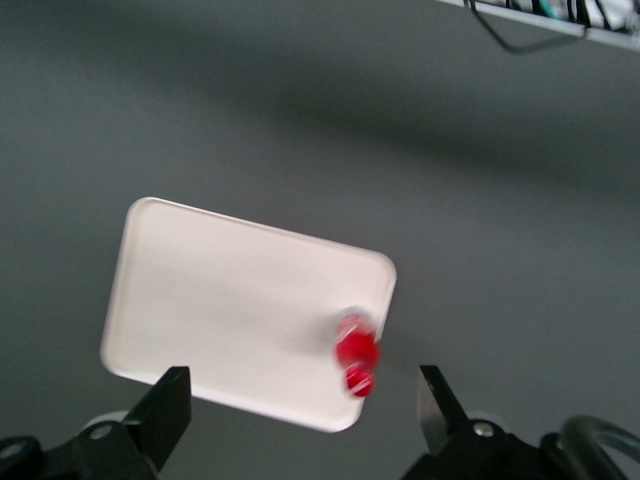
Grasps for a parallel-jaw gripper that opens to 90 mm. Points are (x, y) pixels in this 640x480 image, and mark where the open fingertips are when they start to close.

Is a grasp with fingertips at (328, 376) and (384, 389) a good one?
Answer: Yes

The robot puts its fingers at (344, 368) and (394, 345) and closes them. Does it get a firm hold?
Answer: No

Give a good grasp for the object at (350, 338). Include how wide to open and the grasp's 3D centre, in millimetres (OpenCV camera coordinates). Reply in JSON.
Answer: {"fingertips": [[328, 360], [382, 381]], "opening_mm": 79, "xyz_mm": [42, 176, 519]}

